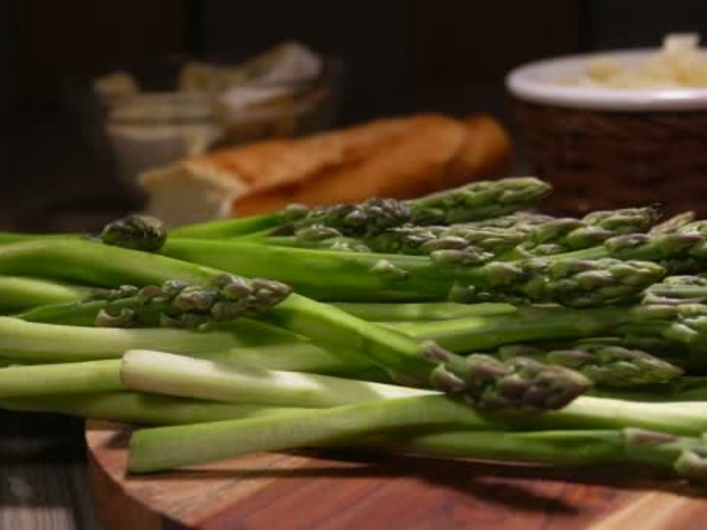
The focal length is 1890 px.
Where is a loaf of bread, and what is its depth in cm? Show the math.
Location: (331, 166)
Endpoints: (148, 194), (507, 141)
Apparent size = √((507 - 148)² + (194 - 141)²) = 363 px
Actual size ≈ 15.9 cm
Depth = focal length · actual size / apparent size = 1890 · 15.9 / 363 = 82.8 cm
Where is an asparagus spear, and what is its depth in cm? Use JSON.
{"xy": [286, 315], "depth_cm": 55.3}
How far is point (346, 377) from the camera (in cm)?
55.7
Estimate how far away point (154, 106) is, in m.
0.845
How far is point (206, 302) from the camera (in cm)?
55.4
